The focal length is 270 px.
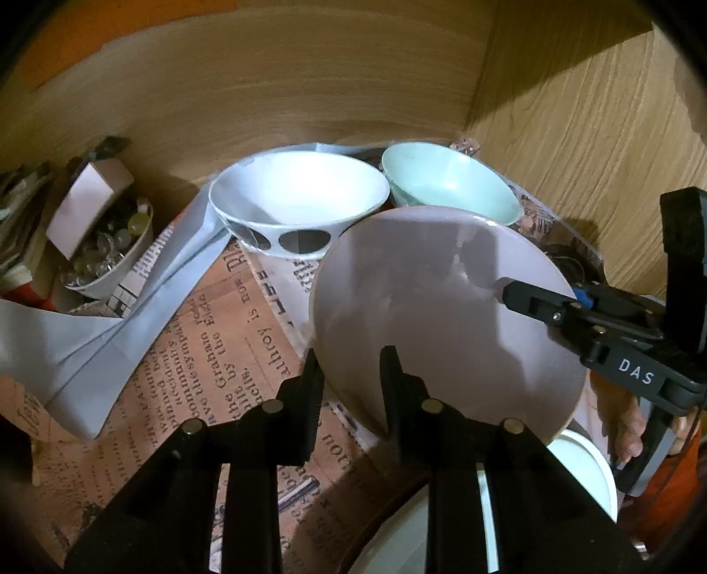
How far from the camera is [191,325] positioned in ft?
0.533

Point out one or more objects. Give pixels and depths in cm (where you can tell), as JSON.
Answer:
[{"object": "mint green bowl", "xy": [451, 186], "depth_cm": 28.5}, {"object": "white dish", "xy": [583, 468]}, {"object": "card box", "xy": [85, 206]}, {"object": "grey-lilac plate", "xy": [442, 309], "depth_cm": 18.7}]

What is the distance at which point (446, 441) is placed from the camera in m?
0.061

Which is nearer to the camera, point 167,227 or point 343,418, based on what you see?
point 343,418

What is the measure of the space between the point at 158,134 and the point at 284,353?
21.9 centimetres

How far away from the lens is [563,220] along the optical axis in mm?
253

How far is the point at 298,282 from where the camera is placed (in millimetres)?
198

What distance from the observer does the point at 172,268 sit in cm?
17.7

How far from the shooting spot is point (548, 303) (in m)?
0.125

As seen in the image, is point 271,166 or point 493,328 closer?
point 493,328

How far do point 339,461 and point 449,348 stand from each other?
0.335 feet

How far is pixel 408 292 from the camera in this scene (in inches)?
7.27

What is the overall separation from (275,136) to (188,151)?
0.089m

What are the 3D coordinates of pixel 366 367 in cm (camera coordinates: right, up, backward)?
(0.7, -4.5, -14.6)

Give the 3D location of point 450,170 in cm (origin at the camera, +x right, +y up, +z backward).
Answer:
(11.1, 13.2, -28.0)

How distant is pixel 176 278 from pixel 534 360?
25.9 cm

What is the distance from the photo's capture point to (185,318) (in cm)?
16.5

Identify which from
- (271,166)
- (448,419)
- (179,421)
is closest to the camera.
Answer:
(448,419)
